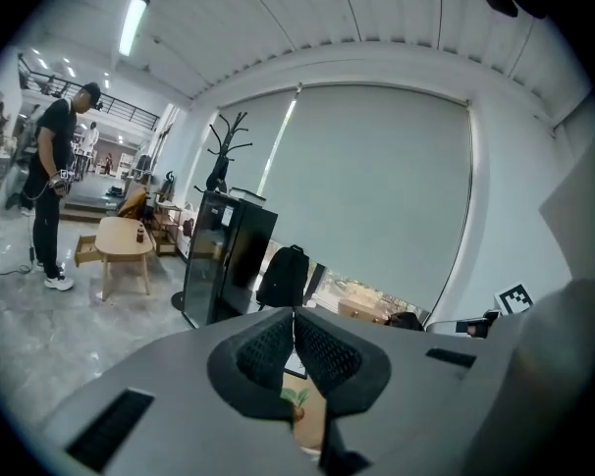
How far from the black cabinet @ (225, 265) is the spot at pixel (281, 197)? 0.84 metres
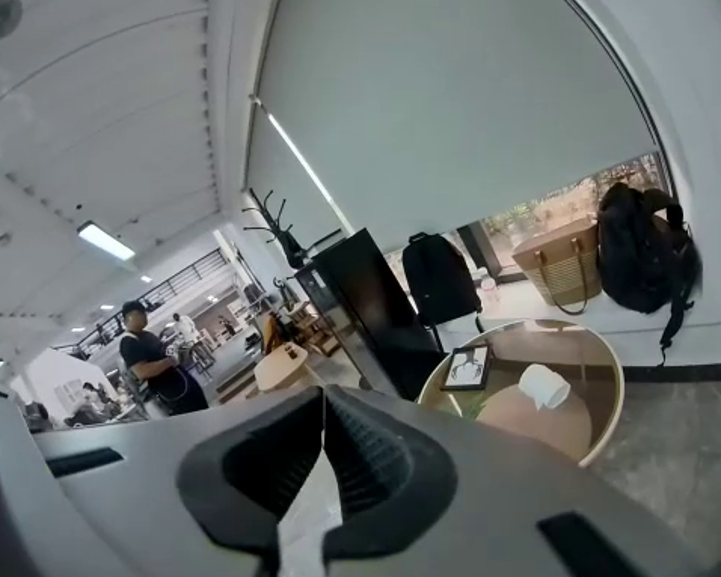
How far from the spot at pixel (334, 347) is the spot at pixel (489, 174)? 2.50 metres
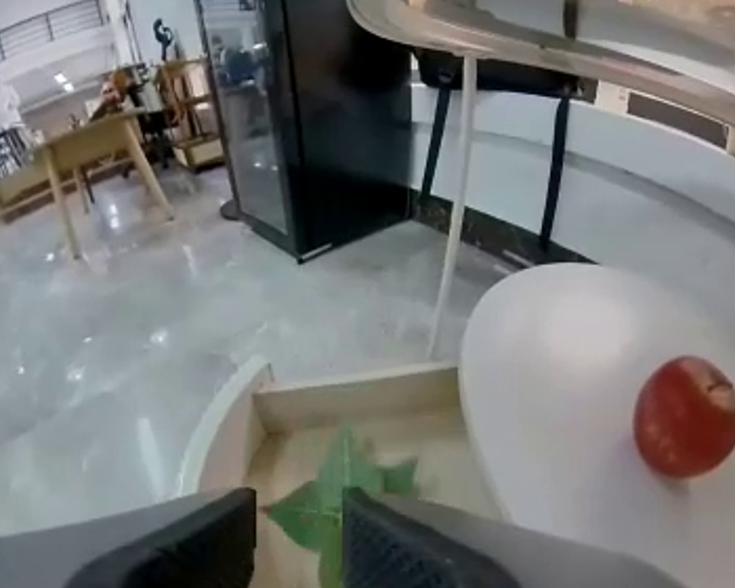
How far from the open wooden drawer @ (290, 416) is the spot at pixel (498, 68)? 0.77 metres
